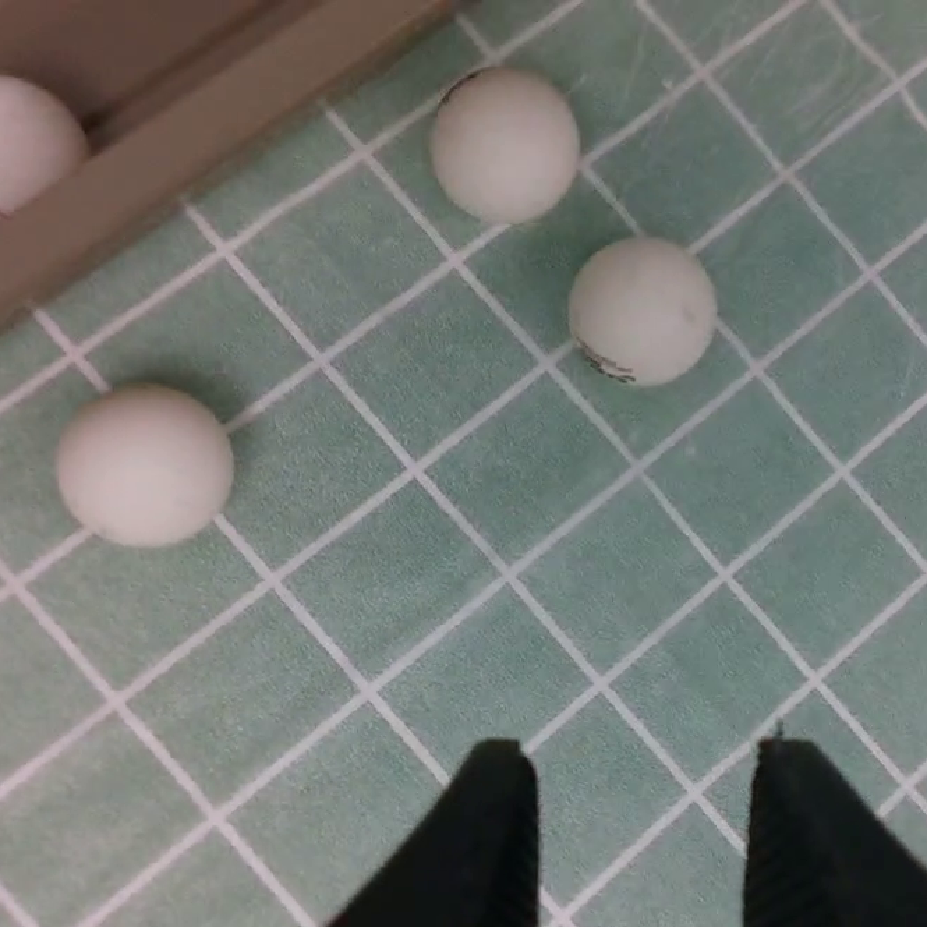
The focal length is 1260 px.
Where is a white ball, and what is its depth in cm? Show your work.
Location: (508, 130)
Edges: (484, 221), (526, 72)
Size in the image = √((526 - 484)² + (221 - 72)²) = 155 px
Physical size ≈ 3.9 cm
Depth = focal length × physical size / size in the image = 1260 × 3.9 / 155 = 31.7 cm
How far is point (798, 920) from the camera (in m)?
0.099
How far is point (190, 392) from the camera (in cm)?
32.4
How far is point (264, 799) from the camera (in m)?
0.313
